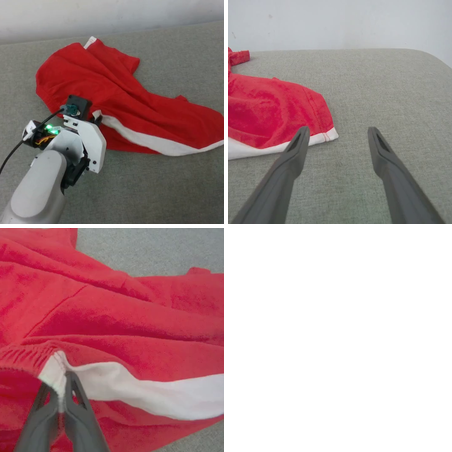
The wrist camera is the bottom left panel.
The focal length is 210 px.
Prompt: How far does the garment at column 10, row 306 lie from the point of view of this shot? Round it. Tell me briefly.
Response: Its depth is about 15 cm.

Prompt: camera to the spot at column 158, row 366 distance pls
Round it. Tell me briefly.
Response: 15 cm, roughly.

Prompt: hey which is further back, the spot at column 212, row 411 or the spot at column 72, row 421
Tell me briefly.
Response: The spot at column 212, row 411 is deeper.

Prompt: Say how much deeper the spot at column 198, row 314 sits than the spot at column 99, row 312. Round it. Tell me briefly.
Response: The spot at column 198, row 314 sits 3 cm further back.

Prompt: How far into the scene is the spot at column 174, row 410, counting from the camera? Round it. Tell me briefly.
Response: 15 cm from the camera.

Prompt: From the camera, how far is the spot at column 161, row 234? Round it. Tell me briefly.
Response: Depth: 28 cm.

